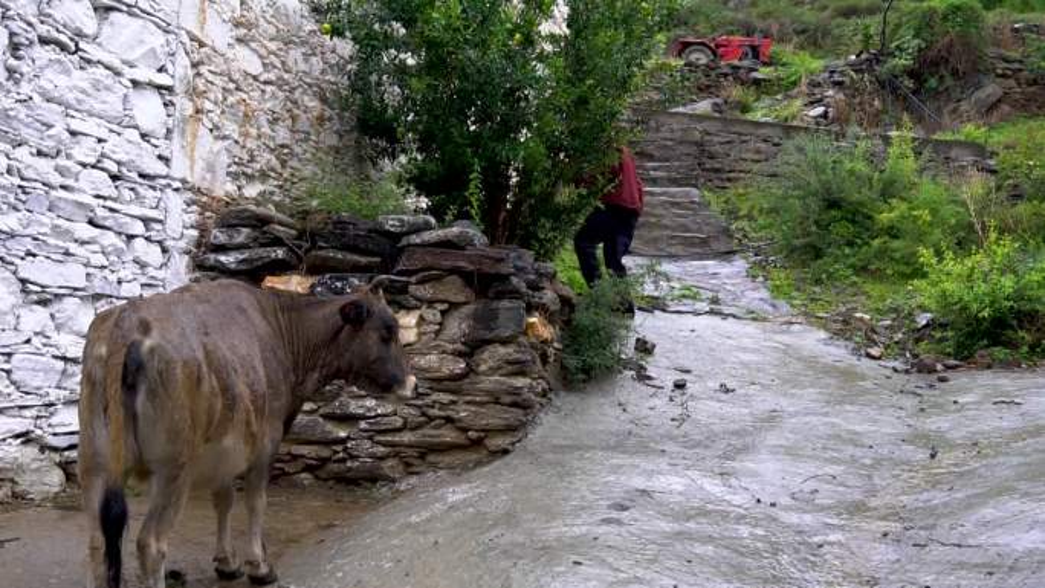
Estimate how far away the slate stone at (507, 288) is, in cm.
803.9
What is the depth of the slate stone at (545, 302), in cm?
859.0
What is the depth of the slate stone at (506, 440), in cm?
767.2
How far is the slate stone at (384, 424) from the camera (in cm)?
764.1
